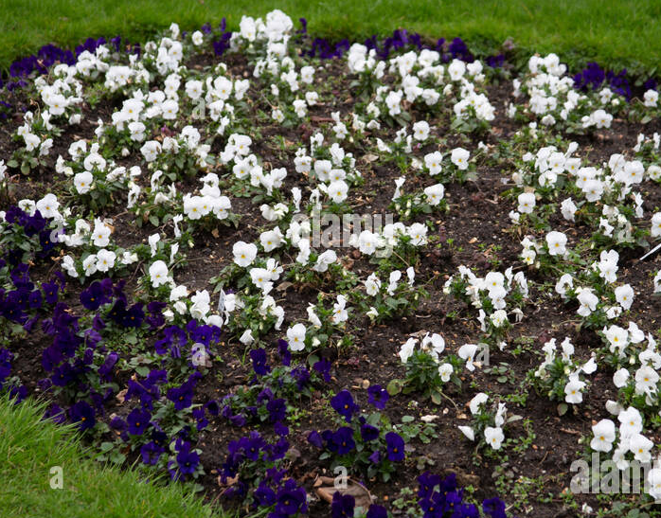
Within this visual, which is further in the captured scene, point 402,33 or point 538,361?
point 402,33

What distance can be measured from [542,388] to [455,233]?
137 centimetres

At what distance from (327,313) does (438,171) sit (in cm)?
153

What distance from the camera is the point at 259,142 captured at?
20.0 feet

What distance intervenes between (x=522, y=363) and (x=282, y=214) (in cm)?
157

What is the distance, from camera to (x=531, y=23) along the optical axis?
24.2 ft

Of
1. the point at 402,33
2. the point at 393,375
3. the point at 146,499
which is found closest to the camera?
the point at 146,499

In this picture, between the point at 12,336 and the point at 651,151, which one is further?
the point at 651,151

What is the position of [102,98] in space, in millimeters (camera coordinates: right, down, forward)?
(-1574, -1112, 6573)

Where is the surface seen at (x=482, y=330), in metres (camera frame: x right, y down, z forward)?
(0.72, 0.34, 4.48)

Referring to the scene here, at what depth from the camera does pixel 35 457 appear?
3.78m

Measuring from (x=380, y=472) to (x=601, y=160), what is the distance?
294 centimetres

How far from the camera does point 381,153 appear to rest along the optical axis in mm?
5842

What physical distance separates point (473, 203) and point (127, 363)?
2294mm

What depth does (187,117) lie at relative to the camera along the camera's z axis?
6.30 m

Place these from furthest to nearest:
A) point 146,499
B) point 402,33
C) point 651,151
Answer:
point 402,33 → point 651,151 → point 146,499

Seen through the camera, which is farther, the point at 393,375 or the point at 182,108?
the point at 182,108

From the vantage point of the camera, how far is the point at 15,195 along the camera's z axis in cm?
564

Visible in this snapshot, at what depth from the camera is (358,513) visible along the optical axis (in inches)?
139

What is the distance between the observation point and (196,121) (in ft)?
20.6

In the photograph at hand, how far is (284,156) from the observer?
5935mm

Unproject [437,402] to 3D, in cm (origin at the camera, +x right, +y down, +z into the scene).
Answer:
(46, 62, 407)

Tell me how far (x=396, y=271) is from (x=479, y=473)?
1337 mm
